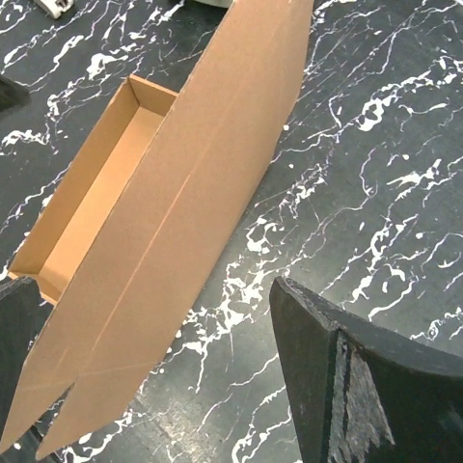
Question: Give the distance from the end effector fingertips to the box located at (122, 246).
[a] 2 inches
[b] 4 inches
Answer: b

